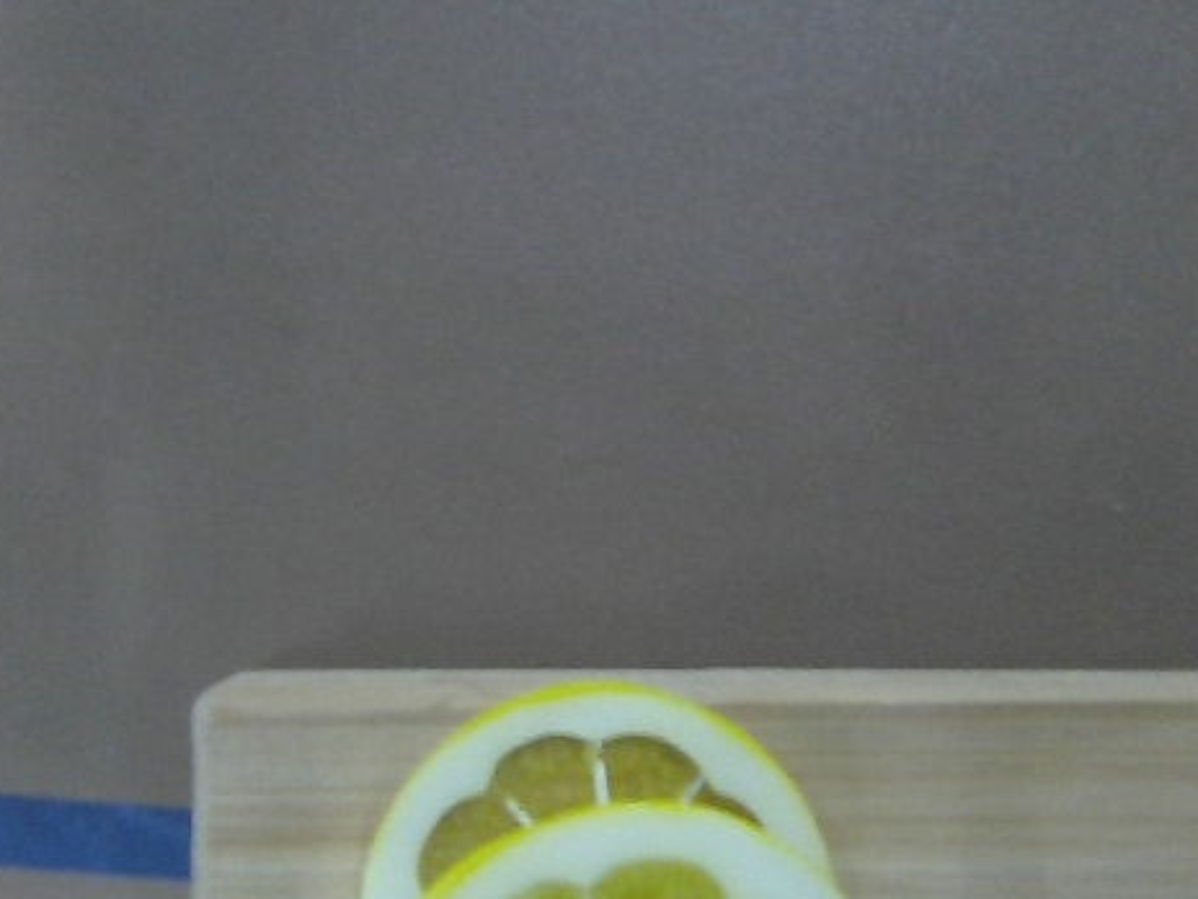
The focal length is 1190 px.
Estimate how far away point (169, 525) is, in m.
0.167
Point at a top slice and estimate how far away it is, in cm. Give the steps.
Location: (551, 753)
Endpoints: (369, 852), (773, 762)
Size in the image = √((773 - 369)² + (852 - 762)²) = 414 px
Real size ≈ 4.9 cm
Depth = focal length · real size / size in the image = 1190 · 4.9 / 414 = 14.1 cm
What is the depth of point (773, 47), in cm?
16.6
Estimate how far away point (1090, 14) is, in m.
0.165
